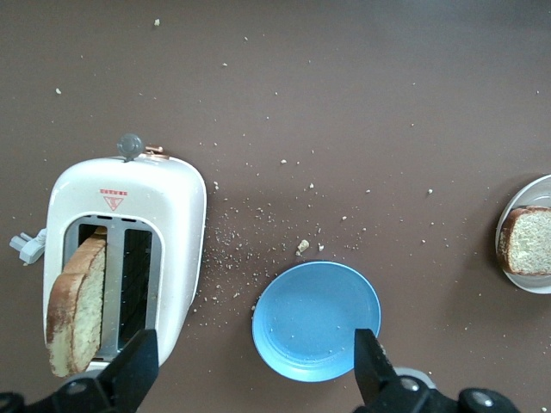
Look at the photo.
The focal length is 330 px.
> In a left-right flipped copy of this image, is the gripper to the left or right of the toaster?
left
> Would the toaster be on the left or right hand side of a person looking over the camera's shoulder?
left
